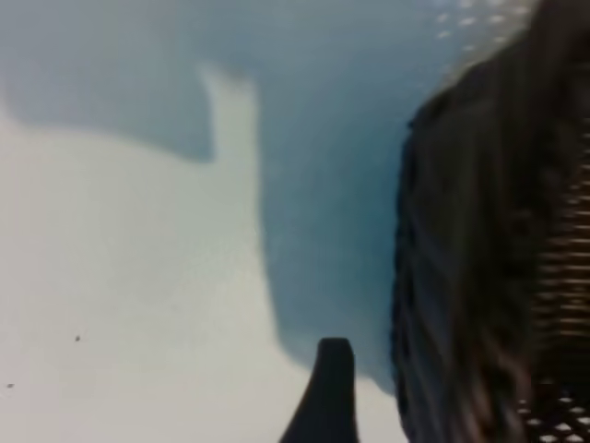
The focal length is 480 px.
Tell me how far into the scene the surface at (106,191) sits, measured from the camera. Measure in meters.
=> Approx. 0.120 m
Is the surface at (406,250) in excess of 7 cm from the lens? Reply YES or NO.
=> YES
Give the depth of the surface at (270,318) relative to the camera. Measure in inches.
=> Approx. 5.8 in
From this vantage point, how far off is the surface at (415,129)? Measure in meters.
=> Approx. 0.136 m
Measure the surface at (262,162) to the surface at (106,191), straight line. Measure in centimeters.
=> Approx. 4.0 cm
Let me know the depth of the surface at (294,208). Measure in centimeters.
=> Approx. 13.4 cm
